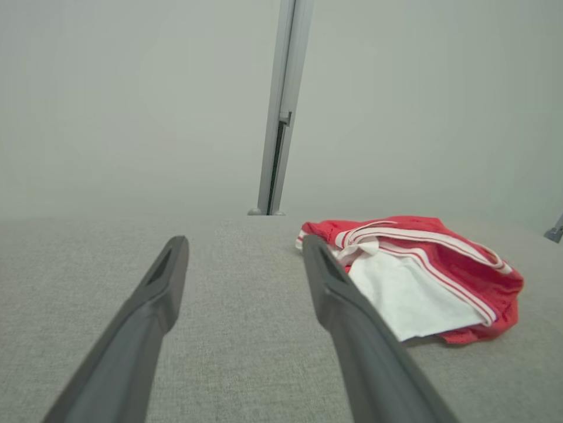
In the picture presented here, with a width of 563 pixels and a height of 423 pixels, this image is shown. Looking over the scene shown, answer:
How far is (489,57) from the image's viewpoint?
0.743m

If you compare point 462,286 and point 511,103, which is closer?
point 462,286

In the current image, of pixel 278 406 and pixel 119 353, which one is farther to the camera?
pixel 278 406

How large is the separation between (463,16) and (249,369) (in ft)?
2.830

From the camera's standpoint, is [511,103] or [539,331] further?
[511,103]

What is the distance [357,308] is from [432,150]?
0.862m

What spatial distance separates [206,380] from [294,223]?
0.978 ft

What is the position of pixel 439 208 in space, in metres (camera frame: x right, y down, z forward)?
(0.476, -0.009, 0.910)

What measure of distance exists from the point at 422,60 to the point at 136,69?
657 mm

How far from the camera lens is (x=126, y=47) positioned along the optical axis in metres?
0.567

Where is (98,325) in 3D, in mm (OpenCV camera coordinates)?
(-153, 95, 218)

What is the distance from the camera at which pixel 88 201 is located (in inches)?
26.49

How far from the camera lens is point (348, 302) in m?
0.076

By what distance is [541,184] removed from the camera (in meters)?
0.949

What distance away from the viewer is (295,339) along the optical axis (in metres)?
0.241

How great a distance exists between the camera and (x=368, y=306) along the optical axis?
7.4 cm

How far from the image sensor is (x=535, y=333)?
303mm
